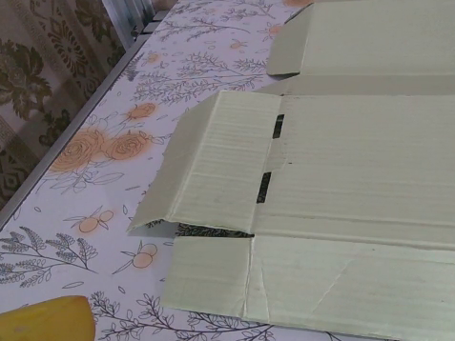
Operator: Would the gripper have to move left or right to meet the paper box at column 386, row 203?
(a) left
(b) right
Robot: b
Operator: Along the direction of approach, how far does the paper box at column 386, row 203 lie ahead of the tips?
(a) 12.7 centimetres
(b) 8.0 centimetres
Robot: b
